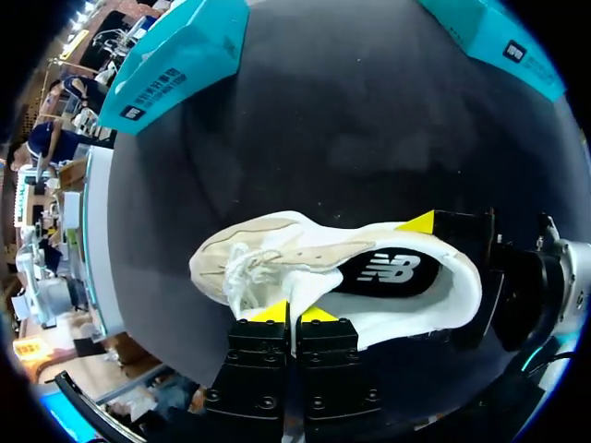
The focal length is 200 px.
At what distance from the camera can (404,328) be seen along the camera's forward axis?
0.122 meters

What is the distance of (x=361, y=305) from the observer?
0.157m

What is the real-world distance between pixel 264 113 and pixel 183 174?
0.565 ft

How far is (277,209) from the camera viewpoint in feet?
0.773

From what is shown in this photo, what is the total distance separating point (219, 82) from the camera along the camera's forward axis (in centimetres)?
26.6

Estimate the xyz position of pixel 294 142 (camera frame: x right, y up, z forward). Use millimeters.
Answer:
(0, 103, 226)

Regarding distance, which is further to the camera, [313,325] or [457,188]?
[457,188]

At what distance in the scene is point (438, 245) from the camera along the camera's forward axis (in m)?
0.098

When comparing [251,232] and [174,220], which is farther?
[174,220]

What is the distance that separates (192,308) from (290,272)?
0.898 feet

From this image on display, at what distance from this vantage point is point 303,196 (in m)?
0.225

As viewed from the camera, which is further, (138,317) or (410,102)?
(138,317)

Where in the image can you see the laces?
(246, 274)

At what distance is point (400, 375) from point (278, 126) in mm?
383

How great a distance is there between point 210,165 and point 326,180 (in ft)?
0.583

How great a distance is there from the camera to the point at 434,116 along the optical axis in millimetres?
167

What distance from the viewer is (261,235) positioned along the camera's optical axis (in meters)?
0.185

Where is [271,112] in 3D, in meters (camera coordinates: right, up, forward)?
(-0.030, 0.156, 0.234)
